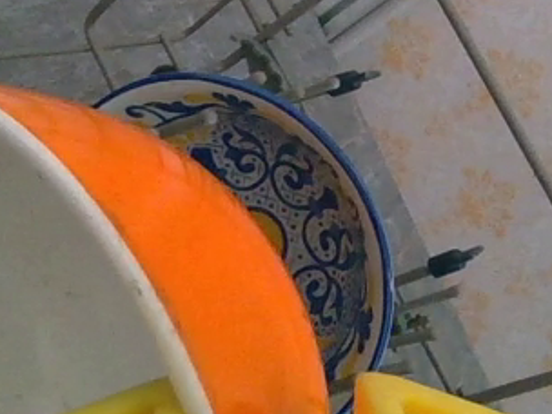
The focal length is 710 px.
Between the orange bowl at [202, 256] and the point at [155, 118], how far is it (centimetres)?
14.4
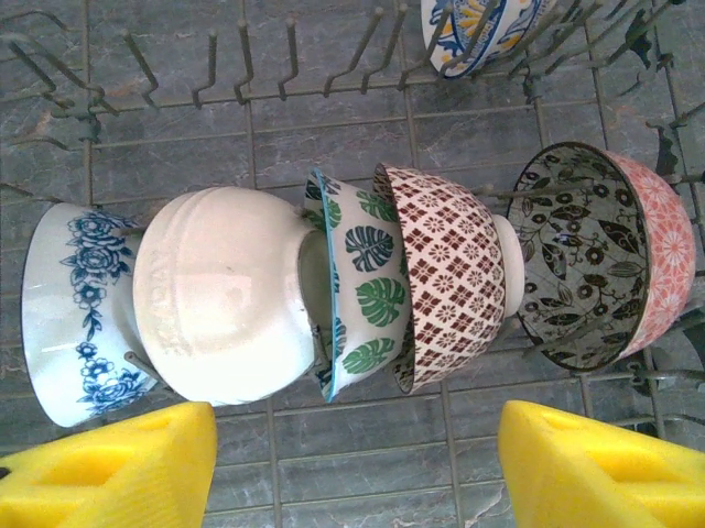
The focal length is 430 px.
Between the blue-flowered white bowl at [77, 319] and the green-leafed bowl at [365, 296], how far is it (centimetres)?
12.3
